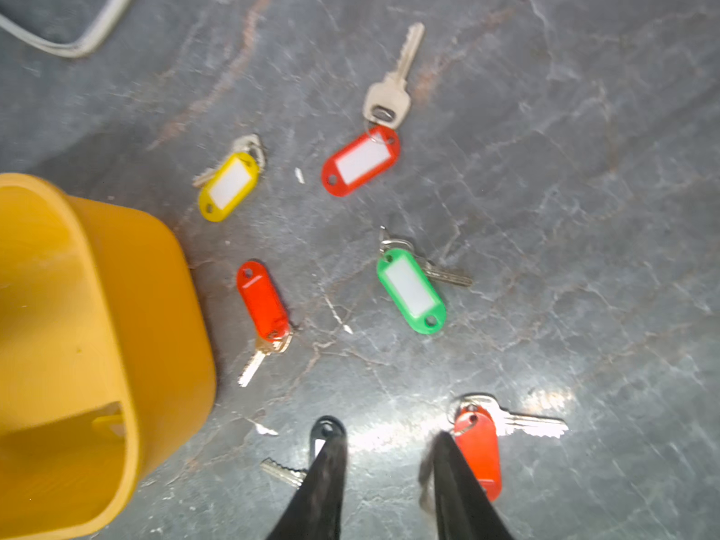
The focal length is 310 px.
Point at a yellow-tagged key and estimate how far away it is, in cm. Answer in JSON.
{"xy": [226, 189], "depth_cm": 19.1}
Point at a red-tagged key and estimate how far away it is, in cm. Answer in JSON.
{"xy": [369, 155], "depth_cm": 17.2}
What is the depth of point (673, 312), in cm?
14.7
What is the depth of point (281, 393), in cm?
19.3
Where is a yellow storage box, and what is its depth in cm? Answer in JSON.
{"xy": [88, 371], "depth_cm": 22.1}
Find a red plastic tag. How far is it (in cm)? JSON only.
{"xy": [473, 426], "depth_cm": 16.5}
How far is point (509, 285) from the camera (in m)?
0.162
